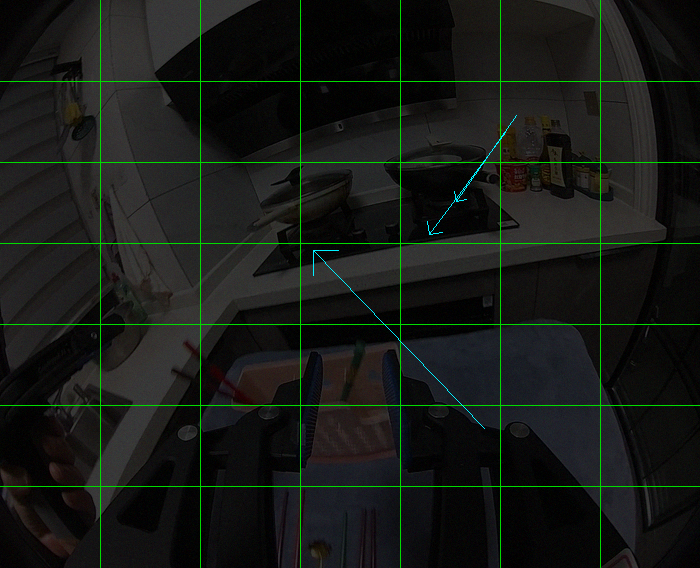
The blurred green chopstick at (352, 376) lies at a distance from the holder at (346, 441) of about 127 mm.
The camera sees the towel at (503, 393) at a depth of 319 mm.
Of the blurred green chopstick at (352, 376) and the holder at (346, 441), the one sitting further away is the holder.
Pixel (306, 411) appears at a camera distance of 82 mm.
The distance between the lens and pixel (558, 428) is 241 mm.
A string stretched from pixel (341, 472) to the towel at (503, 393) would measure 246 mm.
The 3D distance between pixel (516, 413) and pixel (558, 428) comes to 68 mm.
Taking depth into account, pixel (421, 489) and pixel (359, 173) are 1055 mm apart.
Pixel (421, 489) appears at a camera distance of 252 mm.
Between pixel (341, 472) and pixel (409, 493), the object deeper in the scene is pixel (341, 472).
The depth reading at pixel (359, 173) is 1021 mm.
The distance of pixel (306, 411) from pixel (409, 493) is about 275 mm.
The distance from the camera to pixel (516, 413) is 287 mm.
